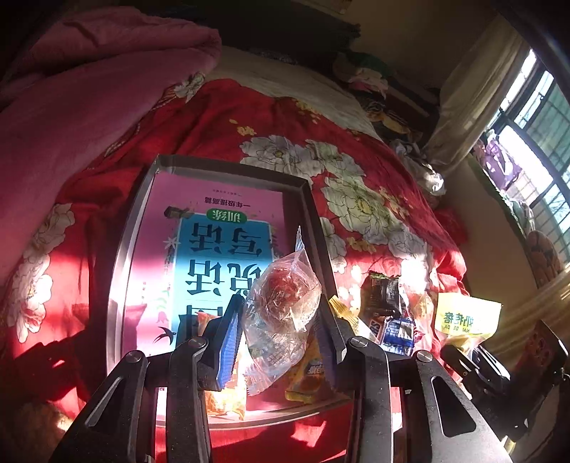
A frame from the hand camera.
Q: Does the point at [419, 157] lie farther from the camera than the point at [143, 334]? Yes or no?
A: Yes.
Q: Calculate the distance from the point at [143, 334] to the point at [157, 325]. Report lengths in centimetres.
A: 1.8
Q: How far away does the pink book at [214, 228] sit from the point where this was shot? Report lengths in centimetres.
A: 25.3
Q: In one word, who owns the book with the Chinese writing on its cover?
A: Unknown
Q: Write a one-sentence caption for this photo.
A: A gripper holds a clear plastic package above a tray on a sunlit bed with red floral bedding.
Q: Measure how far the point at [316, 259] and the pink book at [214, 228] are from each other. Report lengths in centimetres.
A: 13.1
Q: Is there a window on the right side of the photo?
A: Yes, there is one.
